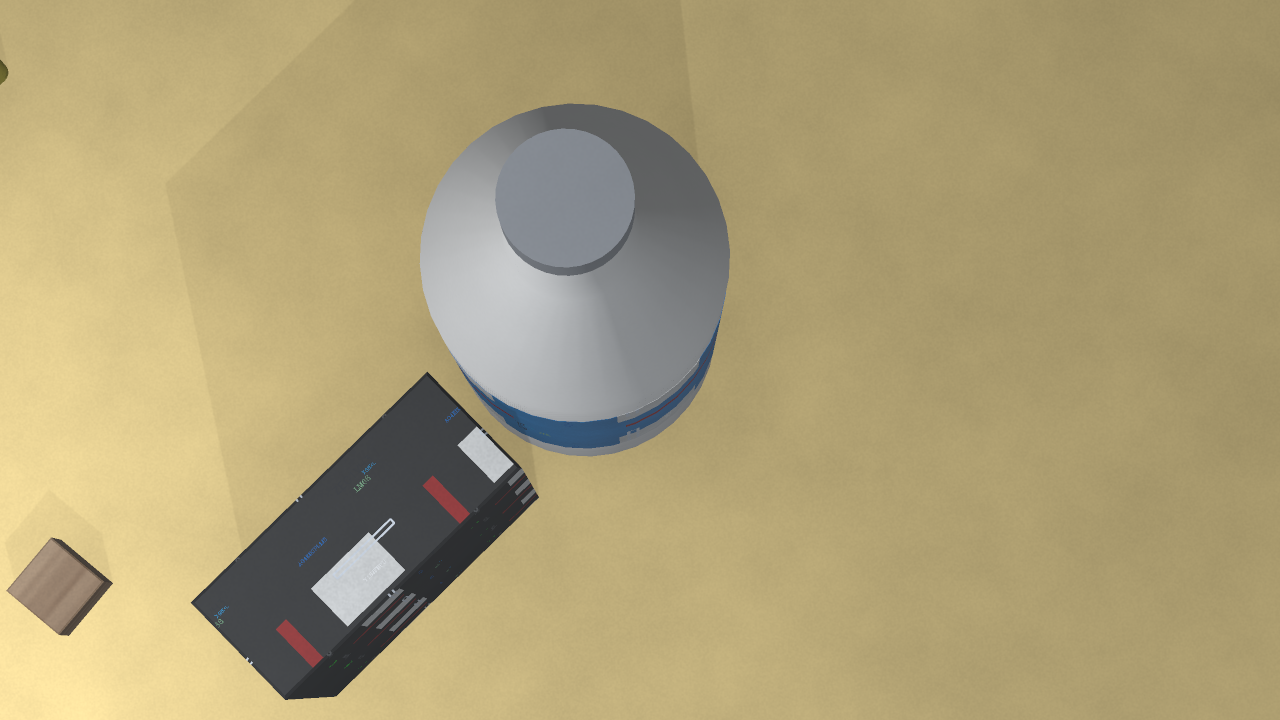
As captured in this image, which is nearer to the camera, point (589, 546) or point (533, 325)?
point (533, 325)

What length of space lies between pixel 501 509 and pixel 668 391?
0.257 feet

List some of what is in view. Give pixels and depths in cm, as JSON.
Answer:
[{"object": "bottle", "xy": [577, 276], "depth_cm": 83.4}]

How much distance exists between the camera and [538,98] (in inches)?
43.91

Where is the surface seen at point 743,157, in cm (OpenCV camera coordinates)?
(3.1, -6.0, 111.4)

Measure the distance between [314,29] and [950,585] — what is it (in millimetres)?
249

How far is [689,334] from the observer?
0.914 m

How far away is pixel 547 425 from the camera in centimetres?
98.4

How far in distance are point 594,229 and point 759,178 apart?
309mm

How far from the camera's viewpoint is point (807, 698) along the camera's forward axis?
43.33 inches

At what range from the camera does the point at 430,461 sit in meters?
0.948

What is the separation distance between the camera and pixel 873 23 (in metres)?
1.117

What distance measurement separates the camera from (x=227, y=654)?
3.615 feet

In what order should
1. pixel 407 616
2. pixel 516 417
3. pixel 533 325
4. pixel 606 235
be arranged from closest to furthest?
pixel 606 235 → pixel 533 325 → pixel 516 417 → pixel 407 616

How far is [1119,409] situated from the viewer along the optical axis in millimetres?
1108

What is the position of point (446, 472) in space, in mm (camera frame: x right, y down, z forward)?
(-49, 28, 948)

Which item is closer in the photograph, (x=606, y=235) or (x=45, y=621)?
(x=606, y=235)

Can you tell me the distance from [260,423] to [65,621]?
0.267 ft
